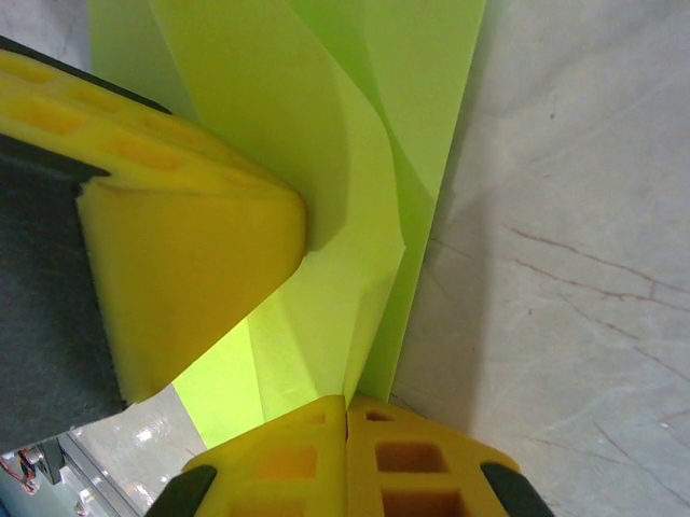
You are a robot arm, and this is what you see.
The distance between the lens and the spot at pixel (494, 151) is 6 cm.
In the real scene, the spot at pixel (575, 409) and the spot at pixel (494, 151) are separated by 4 cm, point to point.
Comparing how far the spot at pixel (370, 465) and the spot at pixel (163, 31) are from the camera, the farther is the spot at pixel (163, 31).
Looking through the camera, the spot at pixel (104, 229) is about 5 cm away.
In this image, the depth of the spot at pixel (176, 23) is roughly 8 cm.
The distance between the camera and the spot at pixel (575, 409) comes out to 6 cm.
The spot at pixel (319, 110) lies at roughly 7 cm from the camera.
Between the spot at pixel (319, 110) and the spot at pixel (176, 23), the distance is 4 cm.
